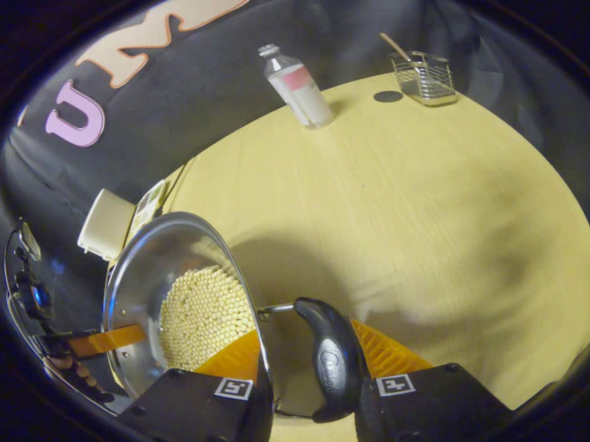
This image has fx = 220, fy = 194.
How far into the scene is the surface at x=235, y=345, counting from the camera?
10.9cm.
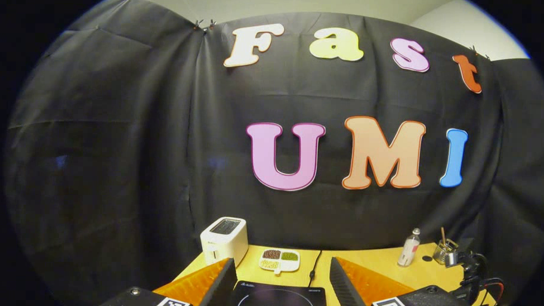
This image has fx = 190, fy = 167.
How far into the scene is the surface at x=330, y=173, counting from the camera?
65.6cm.
